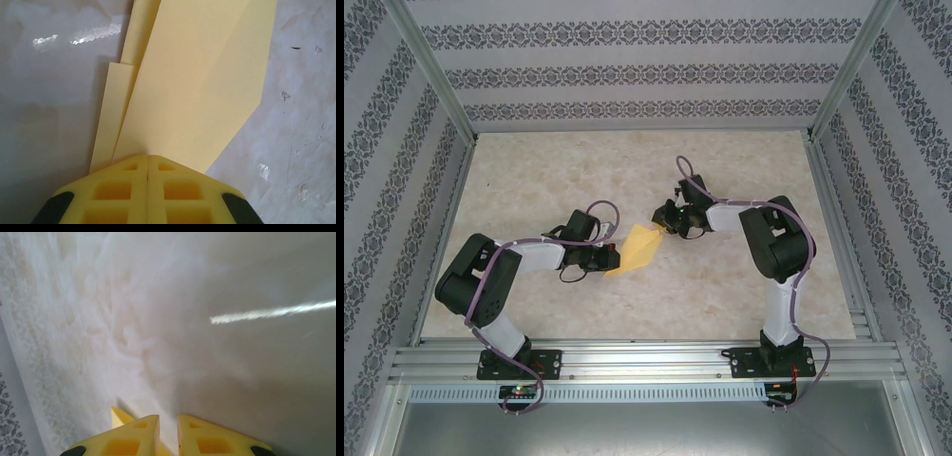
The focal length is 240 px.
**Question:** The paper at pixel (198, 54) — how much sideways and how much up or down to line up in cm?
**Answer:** Just 2.2 centimeters to the right and 3.7 centimeters up.

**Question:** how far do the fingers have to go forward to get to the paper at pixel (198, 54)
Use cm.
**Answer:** Roughly 2.9 centimeters ahead of the tips.

